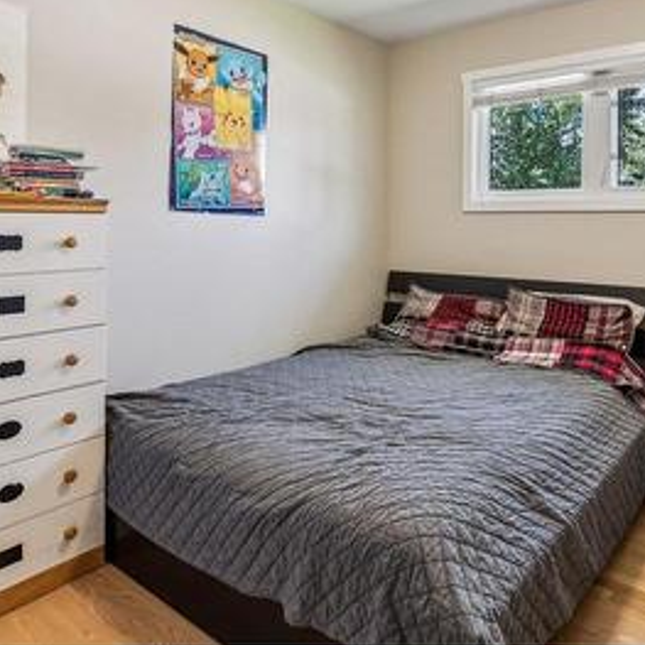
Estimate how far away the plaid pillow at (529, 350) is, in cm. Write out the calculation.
Edges: (495, 355), (562, 360)
Physical size ≈ 31.4 cm
Size in pixels = sqrt((562 - 495)^2 + (360 - 355)^2) = 67 px
Focal length ≈ 590 px
Distance from the camera = focal length * physical size / size in pixels = 590 * 31.4 / 67 = 276.5 cm
